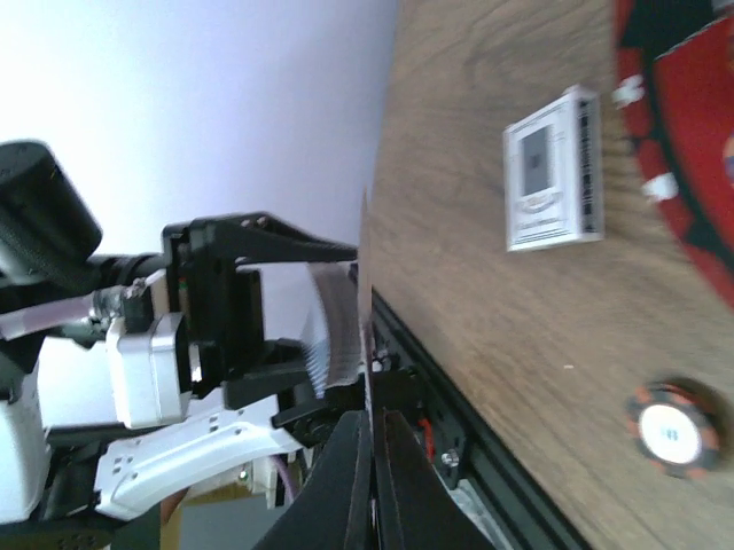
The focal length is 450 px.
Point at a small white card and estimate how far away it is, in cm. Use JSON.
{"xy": [554, 185], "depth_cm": 27.4}
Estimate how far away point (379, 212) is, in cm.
61.6
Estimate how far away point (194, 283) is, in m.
0.241
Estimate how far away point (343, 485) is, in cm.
6.2
